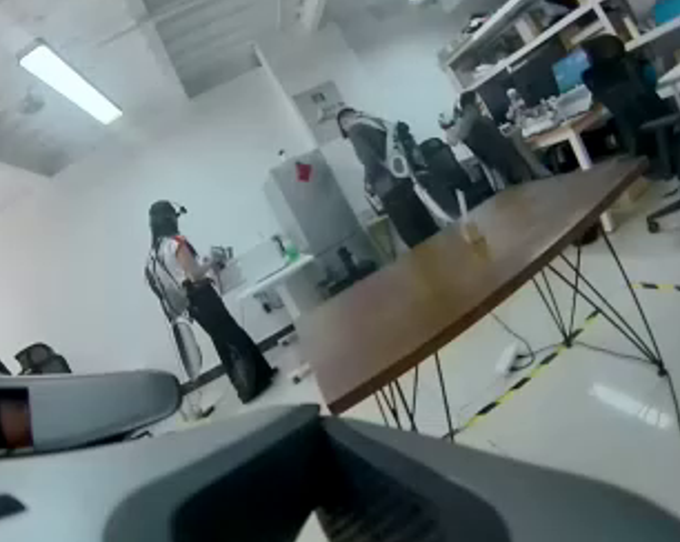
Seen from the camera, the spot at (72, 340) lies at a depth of 116.0 inches.
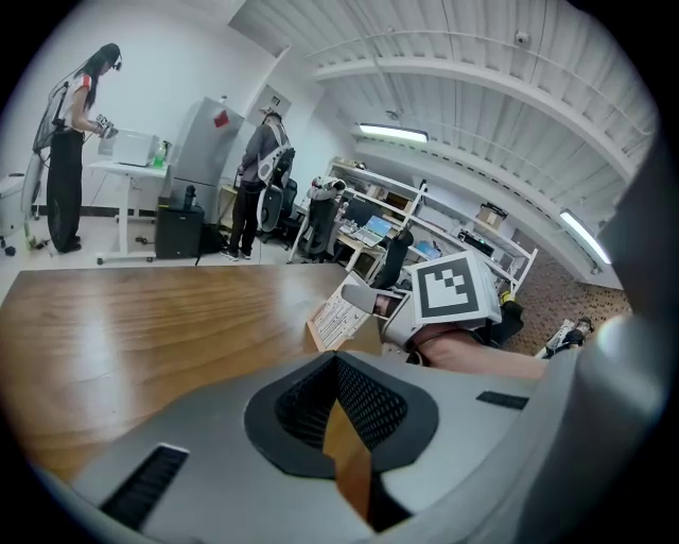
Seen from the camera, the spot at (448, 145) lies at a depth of 80.5 inches.
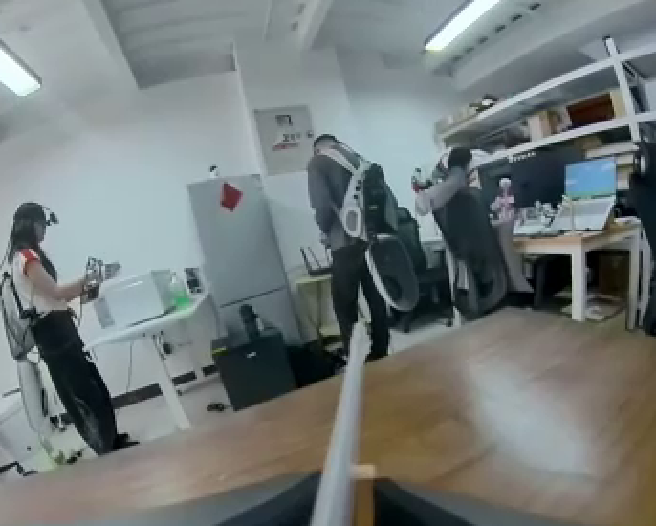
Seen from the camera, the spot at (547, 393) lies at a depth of 9.3 inches.
